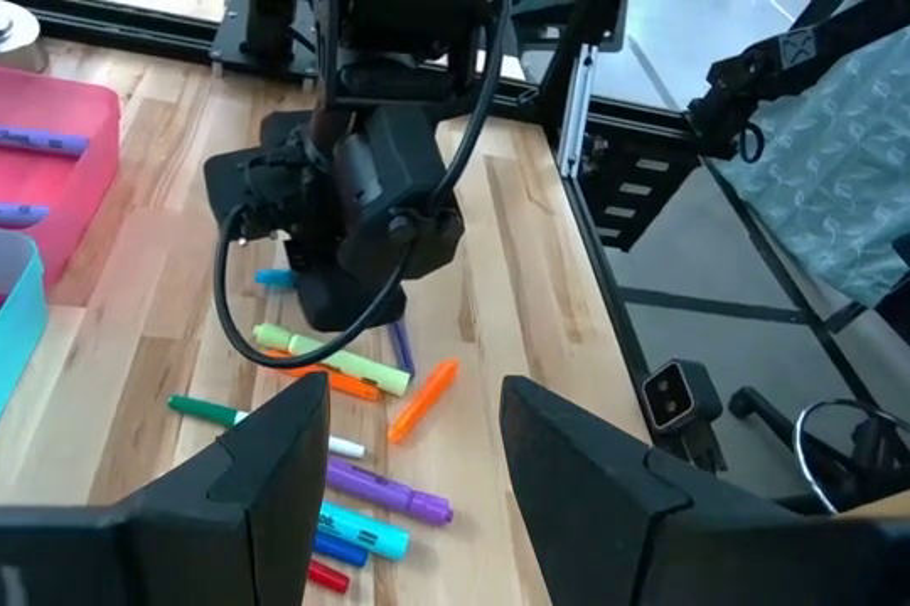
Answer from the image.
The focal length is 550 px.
Gripper tips nearest to the green marker at (273, 337) or the purple marker at (351, 480)?

the purple marker

